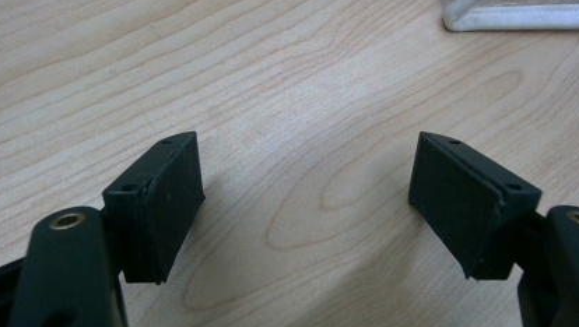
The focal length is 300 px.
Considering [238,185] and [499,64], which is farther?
[499,64]

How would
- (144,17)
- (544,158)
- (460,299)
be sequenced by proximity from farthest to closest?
(144,17)
(544,158)
(460,299)

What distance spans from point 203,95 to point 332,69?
0.177 feet

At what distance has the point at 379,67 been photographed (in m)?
0.128

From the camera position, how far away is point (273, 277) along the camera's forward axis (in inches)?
3.69

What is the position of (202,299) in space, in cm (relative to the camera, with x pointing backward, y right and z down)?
(-9.1, -2.6, 4.1)

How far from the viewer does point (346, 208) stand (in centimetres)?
10.3

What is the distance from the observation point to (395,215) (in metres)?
0.102

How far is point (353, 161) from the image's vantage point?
0.110 m

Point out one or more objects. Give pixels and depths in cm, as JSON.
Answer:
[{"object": "bag", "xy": [512, 14], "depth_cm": 13.4}]

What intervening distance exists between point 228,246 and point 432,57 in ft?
0.376

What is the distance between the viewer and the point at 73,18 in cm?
13.5

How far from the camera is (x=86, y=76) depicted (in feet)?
0.401

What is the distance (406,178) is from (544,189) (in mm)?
50

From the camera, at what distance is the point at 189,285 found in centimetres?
9.2

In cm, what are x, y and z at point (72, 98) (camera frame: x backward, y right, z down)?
(-11.8, -8.5, -2.5)

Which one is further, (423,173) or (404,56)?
(404,56)

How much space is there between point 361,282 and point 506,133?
0.270ft
